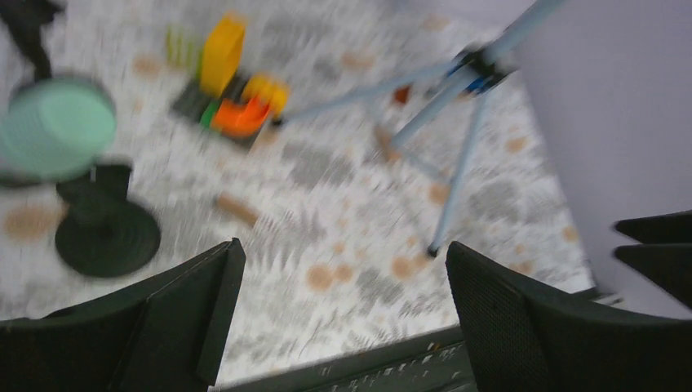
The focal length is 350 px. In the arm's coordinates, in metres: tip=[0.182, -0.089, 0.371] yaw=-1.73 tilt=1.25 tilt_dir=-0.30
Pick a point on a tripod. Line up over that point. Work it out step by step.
Tripod: pixel (472, 73)
Spot straight below the gripper: (233, 300)
Gap right in the image ~ 0.225 m
Gap up in the image ~ 0.262 m
Image right, in the arm's axes = (cos(yaw), sin(yaw)) = (cos(-1.73), sin(-1.73)) = (-0.159, -0.987)
Image up, in the arm's axes = (-sin(yaw), cos(yaw)) = (0.987, -0.159)
Move = gap right * image right + gap up * image up = 0.225 * (-0.159, -0.987) + 0.262 * (0.987, -0.159) = (0.223, -0.264) m
Goal = tip + move = (0.182, -0.089) + (0.223, -0.264) = (0.405, -0.353) m
Length of the move = sqrt(0.223**2 + (-0.264)**2) = 0.346 m
Lined up before moving (within 0.02 m)? 0.346 >= 0.02, so no
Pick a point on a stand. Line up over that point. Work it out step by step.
Stand: pixel (108, 232)
Spot straight below the gripper: (233, 300)
Gap right in the image ~ -0.156 m
Gap up in the image ~ 0.071 m
Image right, in the arm's axes = (cos(yaw), sin(yaw)) = (cos(-1.73), sin(-1.73)) = (-0.159, -0.987)
Image up, in the arm's axes = (-sin(yaw), cos(yaw)) = (0.987, -0.159)
Move = gap right * image right + gap up * image up = -0.156 * (-0.159, -0.987) + 0.071 * (0.987, -0.159) = (0.095, 0.143) m
Goal = tip + move = (0.182, -0.089) + (0.095, 0.143) = (0.277, 0.054) m
Length of the move = sqrt(0.095**2 + 0.143**2) = 0.172 m
Lined up before moving (within 0.02 m)? 0.172 >= 0.02, so no
